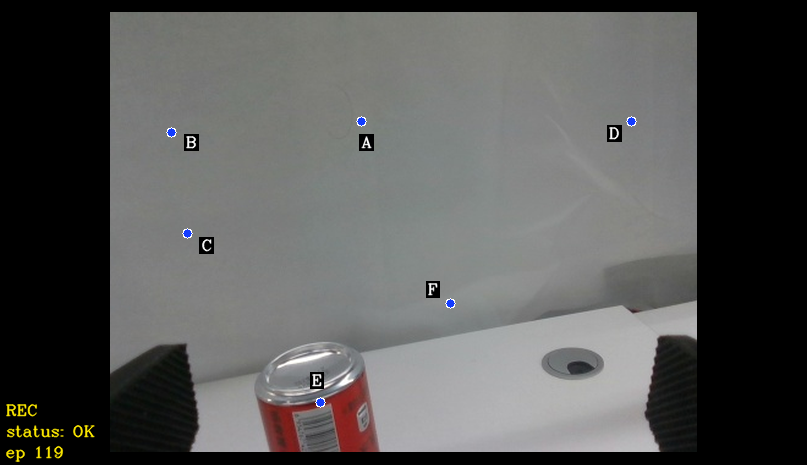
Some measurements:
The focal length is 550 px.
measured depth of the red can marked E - 10 inches.
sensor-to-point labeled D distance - 26 inches.
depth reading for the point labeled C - 22 inches.
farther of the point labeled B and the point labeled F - The point labeled F.
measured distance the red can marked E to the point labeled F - 16 inches.
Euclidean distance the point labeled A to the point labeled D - 13 inches.
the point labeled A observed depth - 23 inches.
